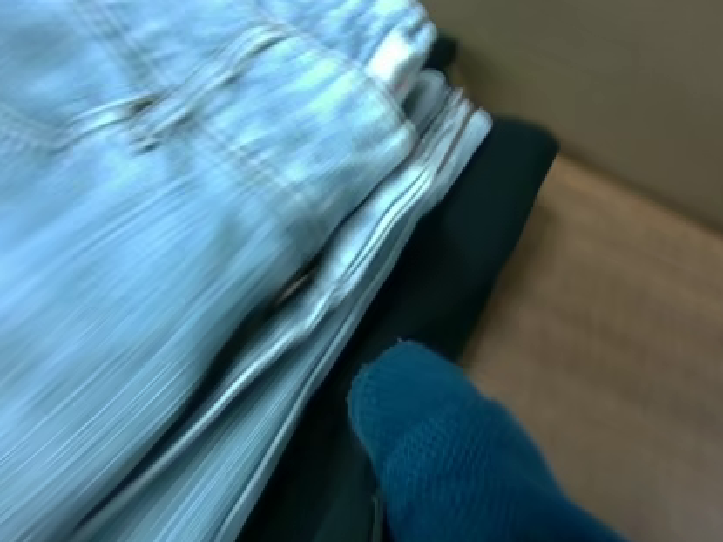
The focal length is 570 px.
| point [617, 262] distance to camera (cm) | 25.2 |
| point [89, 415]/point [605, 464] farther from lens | point [605, 464] |
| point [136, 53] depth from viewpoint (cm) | 18.2 |
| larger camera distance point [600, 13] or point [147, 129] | point [600, 13] |
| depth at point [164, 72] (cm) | 17.6 |
